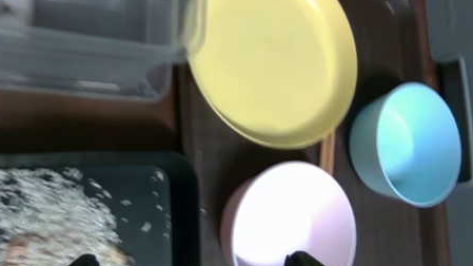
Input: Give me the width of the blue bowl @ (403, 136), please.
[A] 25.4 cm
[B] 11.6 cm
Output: B
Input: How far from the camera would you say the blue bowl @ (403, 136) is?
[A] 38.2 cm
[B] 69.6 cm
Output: A
